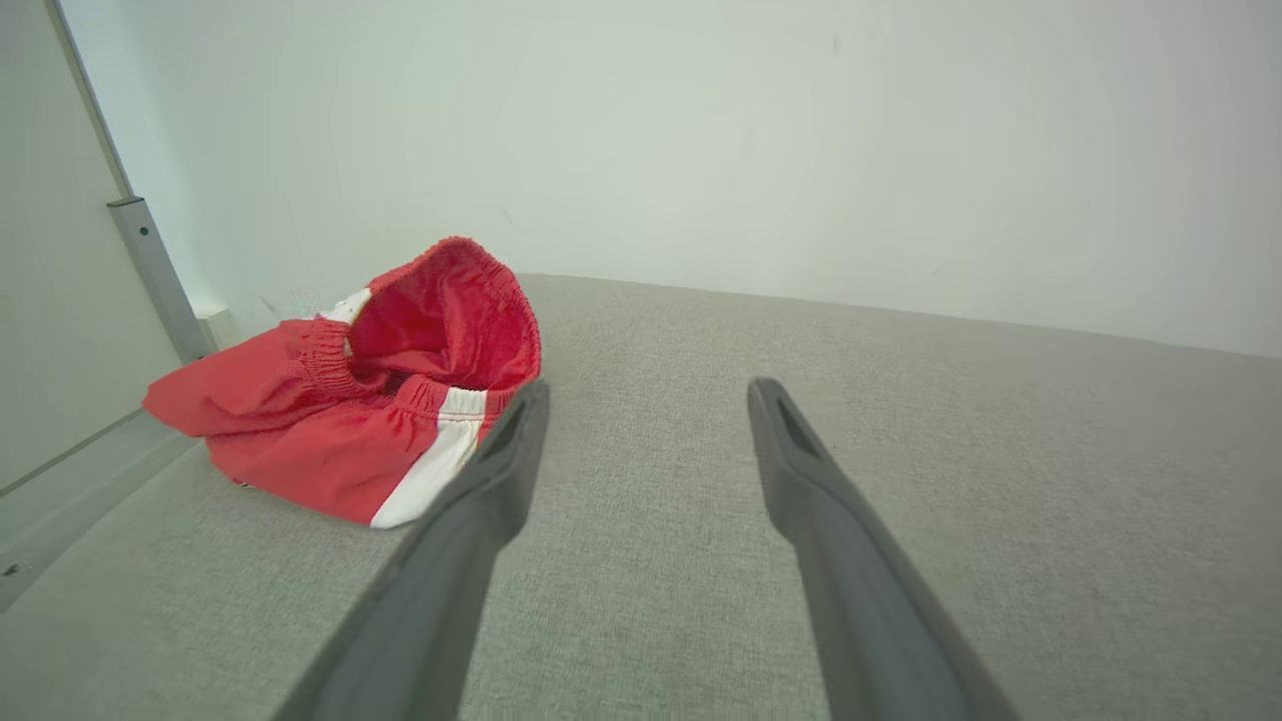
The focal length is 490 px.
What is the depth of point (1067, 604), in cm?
21.2
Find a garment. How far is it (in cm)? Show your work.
Location: (345, 409)
Opposite edges: (230, 476), (536, 326)
Apparent span = √((536 − 230)² + (476 − 326)²) = 341 px
Real span ≈ 17.6 cm
Depth = focal length × real span / apparent span = 490 × 17.6 / 341 = 25.3 cm
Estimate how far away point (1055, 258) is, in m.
0.60
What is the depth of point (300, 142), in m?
0.67
